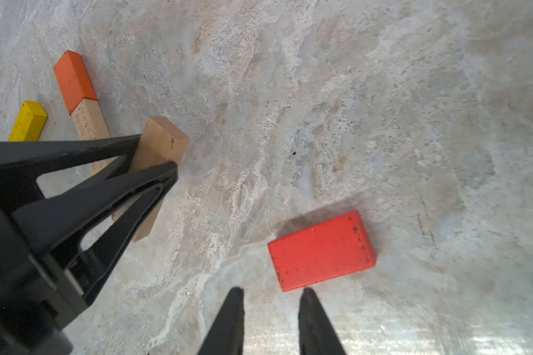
Relative to the camera, the orange block located at (69, 70) sits at a depth of 0.292 m.
Measured end to end, the red block located at (326, 252) is approximately 0.062 m.
The z-distance from the camera to the red block located at (326, 252) is 0.169 m.
The true width of the orange block located at (69, 70) is 0.032 m.
From the orange block located at (69, 70) to the red block located at (326, 252) it is 0.302 m.
